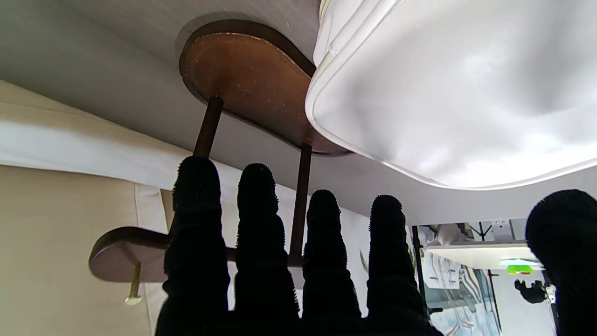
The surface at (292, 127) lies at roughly 12in from the camera.
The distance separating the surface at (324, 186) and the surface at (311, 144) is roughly 7in.
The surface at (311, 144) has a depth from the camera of 13in.
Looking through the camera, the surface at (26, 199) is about 11in away.
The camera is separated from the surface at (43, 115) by 12in.
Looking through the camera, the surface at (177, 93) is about 11in away.
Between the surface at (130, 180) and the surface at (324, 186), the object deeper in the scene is the surface at (324, 186).
